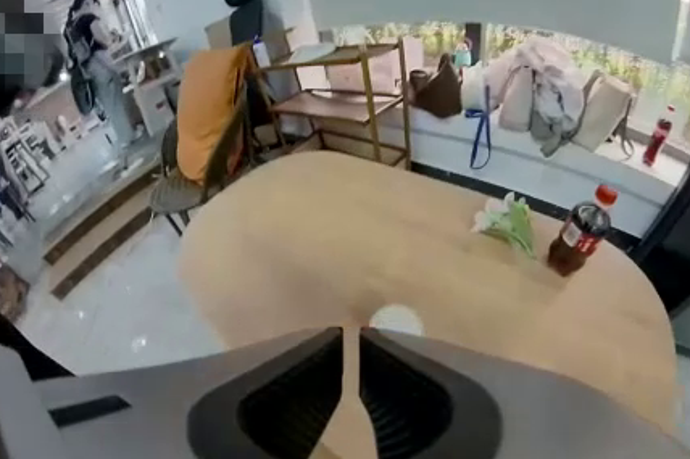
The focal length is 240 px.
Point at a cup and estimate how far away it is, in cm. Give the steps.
Position in the image: (392, 321)
Endpoints: (373, 314), (421, 322)
Span in the image = √((421 - 373)² + (322 - 314)²) = 49 px
Actual span ≈ 5.4 cm
Depth = focal length · actual span / span in the image = 240 · 5.4 / 49 = 26.4 cm
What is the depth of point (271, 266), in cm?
42.1
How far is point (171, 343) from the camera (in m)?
0.815
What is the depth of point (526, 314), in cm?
29.0
